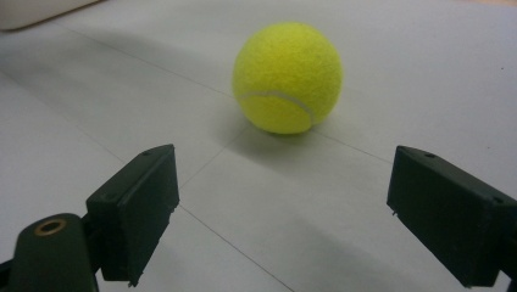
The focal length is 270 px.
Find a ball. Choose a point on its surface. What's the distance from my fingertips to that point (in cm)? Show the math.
Where the fingertips would meet: pixel (279, 161), depth: about 11.2 cm
Ball: pixel (288, 69), depth: about 13.5 cm
Forward = object depth - fingertip depth = 13.5 - 11.2 = 2.3 cm
Right of the fingertips: about 0.7 cm
Down from the fingertips: about -4.5 cm
Distance = sqrt(forward^2 + right^2 + down^2) = sqrt(2.3^2 + 0.7^2 + (-4.5)^2) = 5.1 cm
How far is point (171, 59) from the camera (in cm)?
26.3
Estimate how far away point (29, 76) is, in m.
0.26
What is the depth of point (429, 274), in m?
0.11
